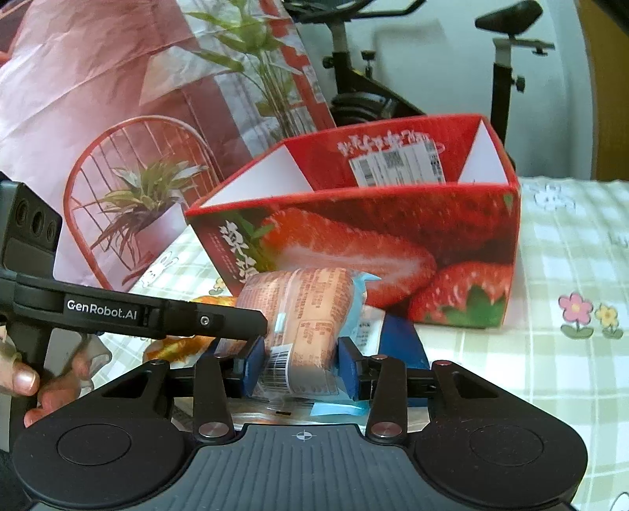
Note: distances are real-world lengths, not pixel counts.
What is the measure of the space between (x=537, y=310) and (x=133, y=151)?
0.770 metres

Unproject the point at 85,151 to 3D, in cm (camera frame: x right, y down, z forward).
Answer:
(-47.1, -26.9, 47.0)

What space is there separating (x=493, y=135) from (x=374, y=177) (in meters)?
0.202

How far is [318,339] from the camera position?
0.144 metres

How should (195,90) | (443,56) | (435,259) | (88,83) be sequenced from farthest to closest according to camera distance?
1. (443,56)
2. (195,90)
3. (88,83)
4. (435,259)

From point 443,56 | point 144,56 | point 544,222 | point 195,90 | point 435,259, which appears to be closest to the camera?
point 435,259

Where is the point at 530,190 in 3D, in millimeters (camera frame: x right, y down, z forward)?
(349, -127, 330)

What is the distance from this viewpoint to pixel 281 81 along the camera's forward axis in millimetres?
796

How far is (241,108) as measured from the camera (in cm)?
73.3

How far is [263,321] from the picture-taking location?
0.158 m

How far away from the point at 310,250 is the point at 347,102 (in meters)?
1.002

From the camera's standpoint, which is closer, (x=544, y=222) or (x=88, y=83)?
(x=544, y=222)

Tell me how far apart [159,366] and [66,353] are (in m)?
0.101

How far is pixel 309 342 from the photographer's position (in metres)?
0.144

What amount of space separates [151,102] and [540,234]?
2.612ft

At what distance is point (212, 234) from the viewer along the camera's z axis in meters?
0.293

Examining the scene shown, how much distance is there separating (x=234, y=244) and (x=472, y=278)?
217 millimetres

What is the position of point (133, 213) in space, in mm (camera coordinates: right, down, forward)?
(-391, -143, 595)

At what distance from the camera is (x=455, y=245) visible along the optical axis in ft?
0.571

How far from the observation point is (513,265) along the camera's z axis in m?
0.162

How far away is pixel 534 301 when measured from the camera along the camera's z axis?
213 mm

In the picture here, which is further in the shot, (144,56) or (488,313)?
(144,56)

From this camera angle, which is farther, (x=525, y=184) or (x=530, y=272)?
(x=525, y=184)
